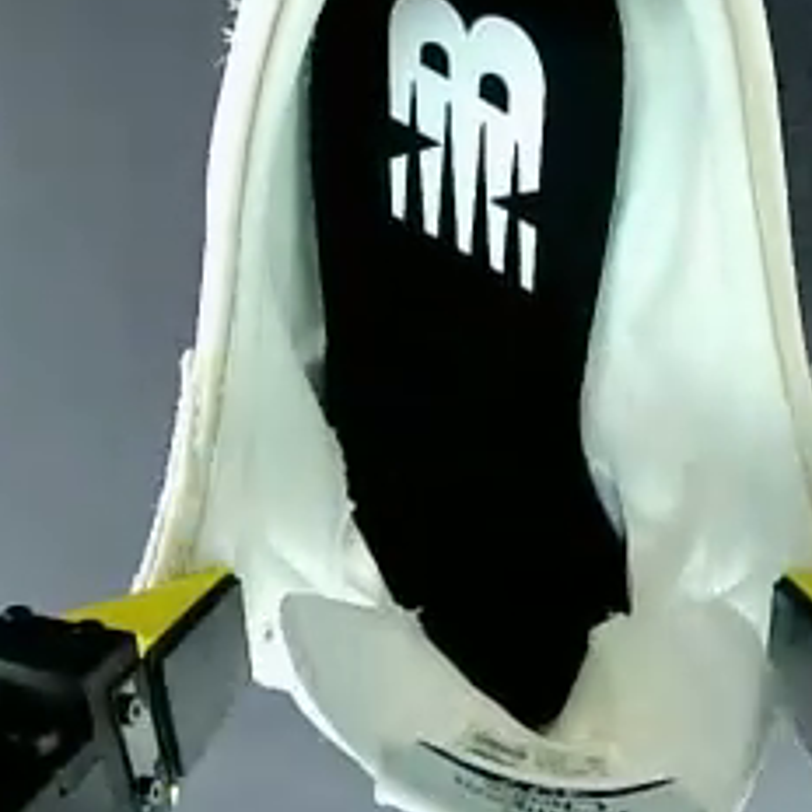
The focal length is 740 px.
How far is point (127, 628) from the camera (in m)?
0.076
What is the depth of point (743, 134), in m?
0.096
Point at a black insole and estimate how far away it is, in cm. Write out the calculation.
Pixel: (460, 260)
Edge pixels: (322, 310), (592, 306)
Size in pixels = √((592 − 322)² + (310 − 306)²) = 270 px
Actual size ≈ 5.5 cm
Depth = focal length × actual size / size in pixels = 740 × 5.5 / 270 = 15.1 cm
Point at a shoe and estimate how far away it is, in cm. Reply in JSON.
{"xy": [743, 397], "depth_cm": 11.1}
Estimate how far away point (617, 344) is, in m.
0.142
